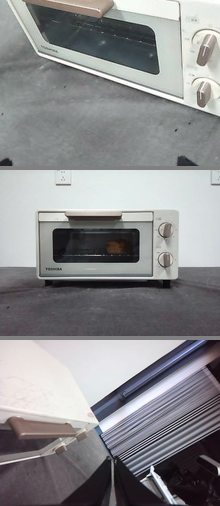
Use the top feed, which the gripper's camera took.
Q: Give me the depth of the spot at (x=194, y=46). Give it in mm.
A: 330mm
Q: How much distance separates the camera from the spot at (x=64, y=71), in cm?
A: 55.6cm
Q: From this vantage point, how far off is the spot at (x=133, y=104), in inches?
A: 18.6in
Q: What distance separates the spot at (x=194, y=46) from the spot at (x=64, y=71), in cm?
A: 28.9cm
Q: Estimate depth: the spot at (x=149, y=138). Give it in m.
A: 0.428m
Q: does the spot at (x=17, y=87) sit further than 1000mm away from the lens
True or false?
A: false
